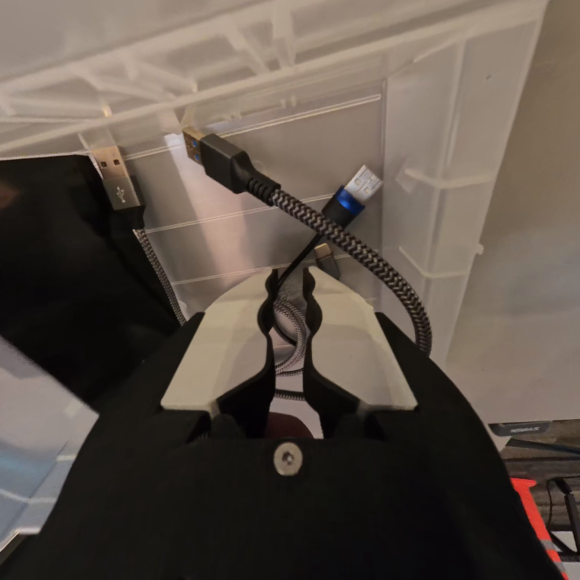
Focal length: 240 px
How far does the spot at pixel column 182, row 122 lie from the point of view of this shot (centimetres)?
About 9.9 cm.
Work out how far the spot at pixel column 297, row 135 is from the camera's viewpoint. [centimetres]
About 10.6 cm.
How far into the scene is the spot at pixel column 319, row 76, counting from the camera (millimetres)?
About 86 mm.
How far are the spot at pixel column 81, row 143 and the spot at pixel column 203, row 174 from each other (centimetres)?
About 4.9 cm.
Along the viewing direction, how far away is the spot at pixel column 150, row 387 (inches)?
About 2.6 in.
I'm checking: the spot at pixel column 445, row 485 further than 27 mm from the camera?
Yes.
